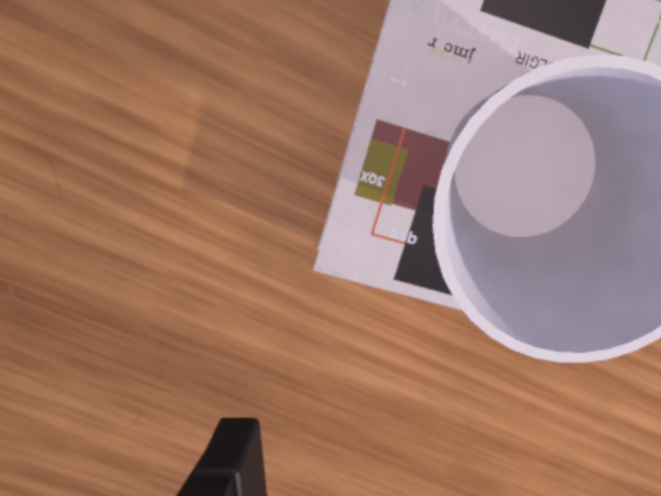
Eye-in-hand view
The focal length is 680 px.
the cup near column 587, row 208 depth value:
24.4cm
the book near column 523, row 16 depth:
23.3cm
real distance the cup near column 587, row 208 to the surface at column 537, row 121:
3.8cm
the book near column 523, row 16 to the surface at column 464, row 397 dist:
17.1cm
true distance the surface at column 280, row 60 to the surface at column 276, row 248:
7.7cm
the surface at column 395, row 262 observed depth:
26.3cm
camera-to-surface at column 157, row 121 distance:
28.0cm
